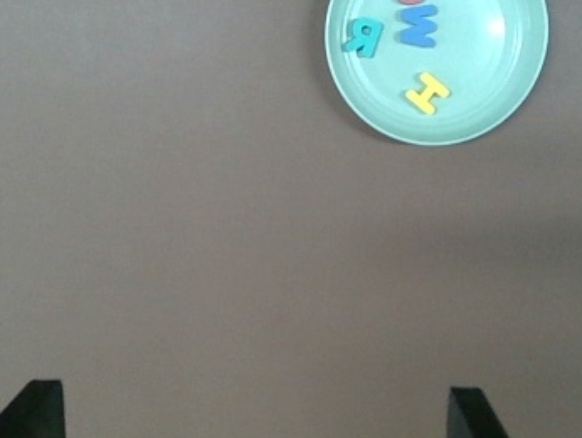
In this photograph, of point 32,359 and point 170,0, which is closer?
point 170,0

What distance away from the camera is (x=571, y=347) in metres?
0.666

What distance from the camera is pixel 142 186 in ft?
2.106

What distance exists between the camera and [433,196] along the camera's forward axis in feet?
2.080

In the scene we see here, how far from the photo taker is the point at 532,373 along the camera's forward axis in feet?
2.210

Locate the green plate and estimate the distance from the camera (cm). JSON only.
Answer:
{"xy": [495, 14], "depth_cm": 58.4}

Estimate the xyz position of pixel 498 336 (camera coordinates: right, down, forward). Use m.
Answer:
(0.210, 0.117, 0.665)

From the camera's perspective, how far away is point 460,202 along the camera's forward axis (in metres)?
0.635

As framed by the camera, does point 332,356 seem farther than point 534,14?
Yes

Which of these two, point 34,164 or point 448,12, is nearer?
point 448,12

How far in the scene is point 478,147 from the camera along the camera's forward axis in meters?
0.621

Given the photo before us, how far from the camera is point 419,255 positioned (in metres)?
0.648

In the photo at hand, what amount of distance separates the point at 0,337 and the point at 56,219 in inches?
5.59

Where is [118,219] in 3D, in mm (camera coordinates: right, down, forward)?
(-171, 0, 651)

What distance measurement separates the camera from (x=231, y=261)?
65.7cm

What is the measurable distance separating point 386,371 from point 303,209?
18.9 centimetres

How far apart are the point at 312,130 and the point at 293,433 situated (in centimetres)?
31.8

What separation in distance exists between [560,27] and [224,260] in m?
0.391
